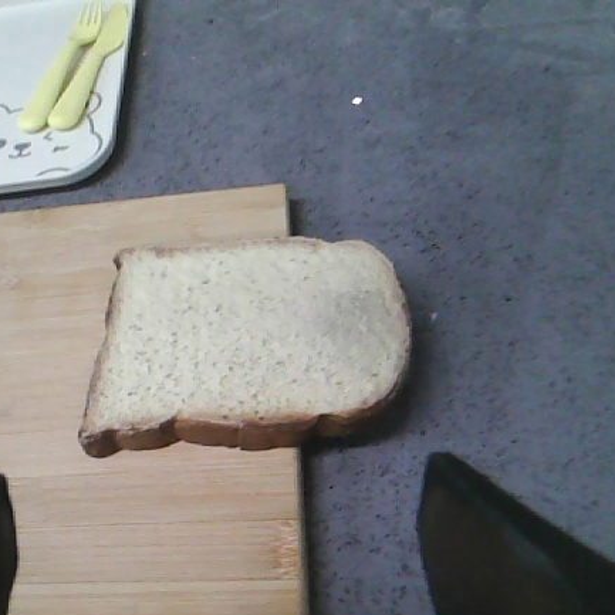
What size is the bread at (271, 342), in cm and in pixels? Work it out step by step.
Actual size ≈ 13.5 cm
Opposite edges: (100, 351), (409, 336)
Size in the image = √((409 − 100)² + (351 − 336)²) = 309 px
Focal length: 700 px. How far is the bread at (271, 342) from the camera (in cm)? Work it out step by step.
Distance from the camera = focal length × actual size / size in the image = 700 × 13.5 / 309 = 30.6 cm
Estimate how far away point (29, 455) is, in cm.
31.0
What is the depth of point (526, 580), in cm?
8.0
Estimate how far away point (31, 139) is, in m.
0.482
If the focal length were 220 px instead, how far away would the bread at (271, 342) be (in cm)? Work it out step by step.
Distance from the camera = focal length × actual size / size in the image = 220 × 13.5 / 309 = 9.6 cm
